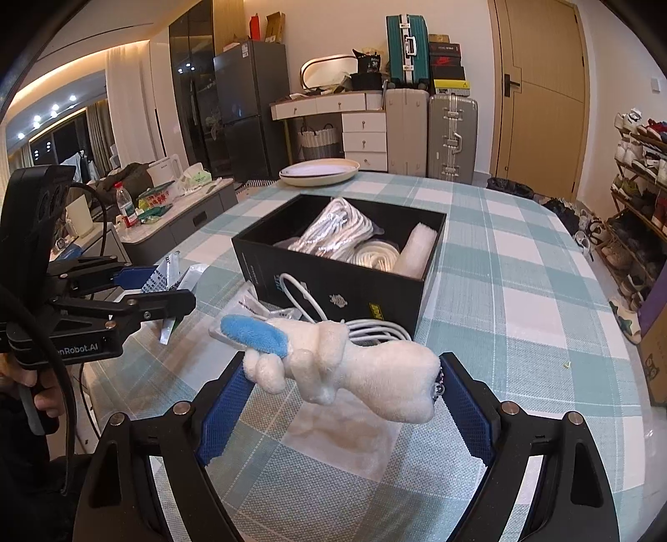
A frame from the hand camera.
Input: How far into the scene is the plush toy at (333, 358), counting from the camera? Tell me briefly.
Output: About 101 millimetres.
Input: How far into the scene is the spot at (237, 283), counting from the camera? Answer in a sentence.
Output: It's about 288 millimetres away.
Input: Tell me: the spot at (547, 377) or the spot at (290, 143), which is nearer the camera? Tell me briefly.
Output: The spot at (547, 377), it seems.
